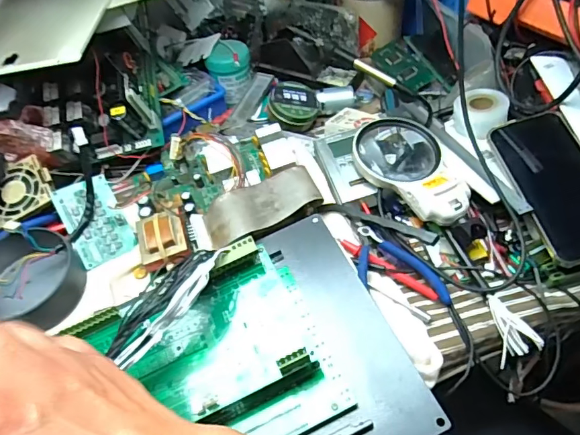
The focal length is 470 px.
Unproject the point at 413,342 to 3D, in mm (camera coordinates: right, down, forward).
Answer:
(111, 112, 419)

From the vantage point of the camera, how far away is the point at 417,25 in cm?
68.5

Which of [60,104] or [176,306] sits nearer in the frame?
[176,306]

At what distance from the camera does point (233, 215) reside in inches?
18.18

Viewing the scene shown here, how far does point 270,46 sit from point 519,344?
0.504 m

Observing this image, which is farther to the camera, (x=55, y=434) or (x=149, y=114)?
(x=149, y=114)

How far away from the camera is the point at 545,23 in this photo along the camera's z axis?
51.9 cm

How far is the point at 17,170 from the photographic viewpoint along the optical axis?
52.6 cm

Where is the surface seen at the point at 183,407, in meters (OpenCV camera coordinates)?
(-0.082, 0.147, 0.362)

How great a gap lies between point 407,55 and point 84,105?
0.432 meters

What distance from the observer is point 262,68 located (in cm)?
70.7

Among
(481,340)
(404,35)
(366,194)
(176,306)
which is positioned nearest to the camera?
(176,306)

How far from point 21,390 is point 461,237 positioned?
14.98 inches

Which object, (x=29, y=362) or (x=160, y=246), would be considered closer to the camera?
(x=29, y=362)

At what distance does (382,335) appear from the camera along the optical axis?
399 mm

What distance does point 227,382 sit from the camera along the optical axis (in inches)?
14.10

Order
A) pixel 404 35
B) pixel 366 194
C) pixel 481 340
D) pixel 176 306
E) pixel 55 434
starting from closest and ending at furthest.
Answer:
1. pixel 55 434
2. pixel 176 306
3. pixel 481 340
4. pixel 366 194
5. pixel 404 35

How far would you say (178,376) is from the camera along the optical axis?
1.220ft

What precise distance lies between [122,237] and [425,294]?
1.084 feet

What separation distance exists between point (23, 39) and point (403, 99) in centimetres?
45.9

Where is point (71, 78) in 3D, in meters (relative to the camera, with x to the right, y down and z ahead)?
(-0.253, -0.161, 0.540)

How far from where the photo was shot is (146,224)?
19.05 inches

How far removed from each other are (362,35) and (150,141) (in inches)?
13.64
